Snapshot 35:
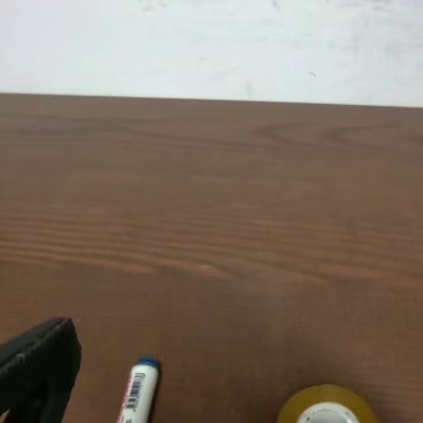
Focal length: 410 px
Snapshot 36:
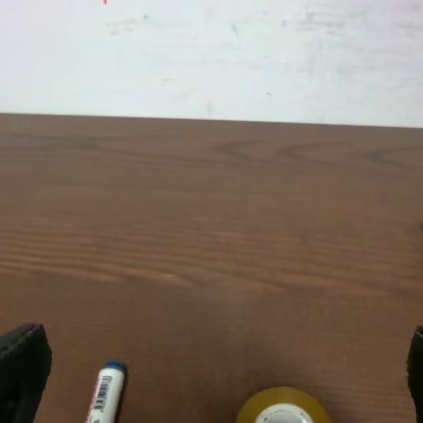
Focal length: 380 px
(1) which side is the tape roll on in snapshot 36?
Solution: right
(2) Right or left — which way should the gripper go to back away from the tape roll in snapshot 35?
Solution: left
